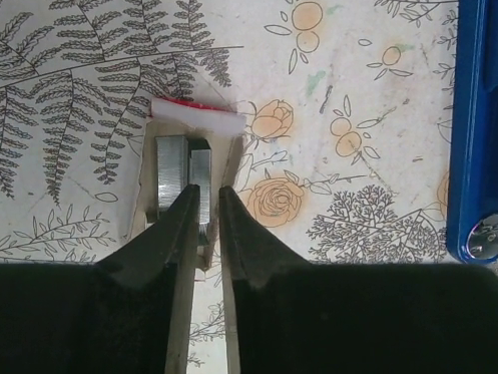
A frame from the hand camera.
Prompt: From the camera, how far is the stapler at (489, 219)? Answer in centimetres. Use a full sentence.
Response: The stapler at (489, 219) is at a depth of 19.5 cm.

